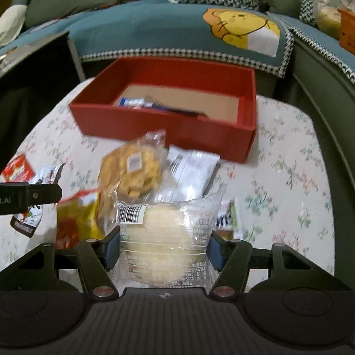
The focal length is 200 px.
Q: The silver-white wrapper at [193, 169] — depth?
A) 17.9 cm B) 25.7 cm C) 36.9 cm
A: B
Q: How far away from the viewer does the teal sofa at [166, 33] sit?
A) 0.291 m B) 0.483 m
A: B
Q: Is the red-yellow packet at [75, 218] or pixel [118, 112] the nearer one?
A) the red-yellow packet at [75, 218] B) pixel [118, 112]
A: A
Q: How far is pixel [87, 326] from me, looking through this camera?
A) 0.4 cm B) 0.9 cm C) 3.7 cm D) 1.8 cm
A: C
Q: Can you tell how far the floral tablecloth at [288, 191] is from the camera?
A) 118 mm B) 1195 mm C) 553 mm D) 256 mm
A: D
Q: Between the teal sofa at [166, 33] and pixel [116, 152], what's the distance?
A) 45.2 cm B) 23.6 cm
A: A
